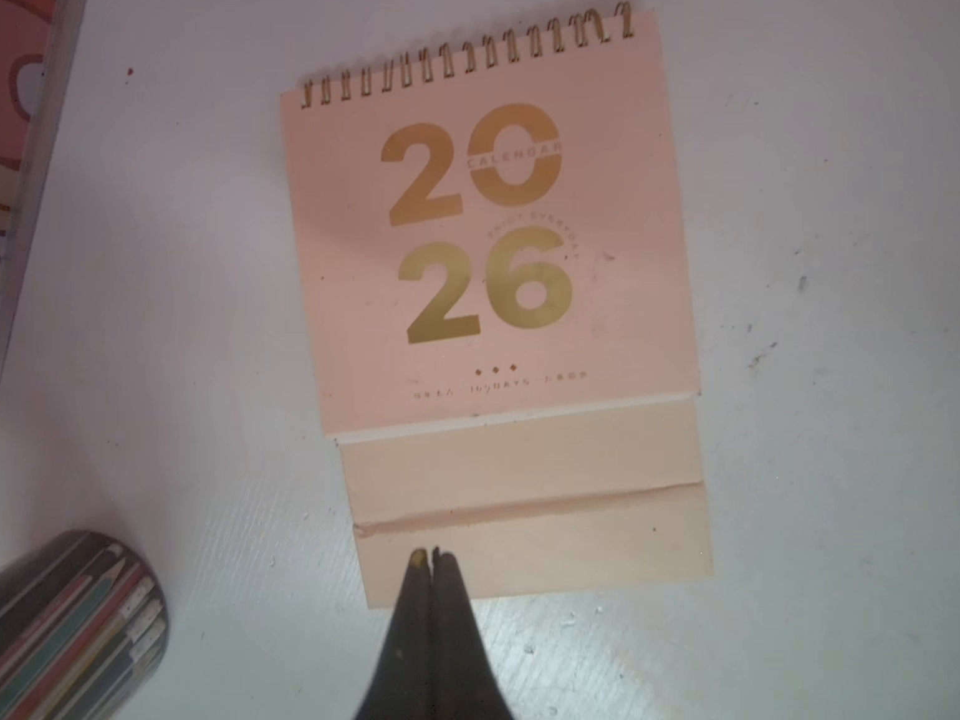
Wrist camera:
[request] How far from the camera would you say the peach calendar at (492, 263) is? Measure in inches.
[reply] Roughly 6.3 in.
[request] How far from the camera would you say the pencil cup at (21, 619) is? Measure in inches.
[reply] Roughly 6.5 in.
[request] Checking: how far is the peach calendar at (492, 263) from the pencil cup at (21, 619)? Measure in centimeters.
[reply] Roughly 22.7 cm.
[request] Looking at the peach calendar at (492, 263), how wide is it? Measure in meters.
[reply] Roughly 0.148 m.
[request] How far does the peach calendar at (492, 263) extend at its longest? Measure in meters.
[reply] Roughly 0.216 m.
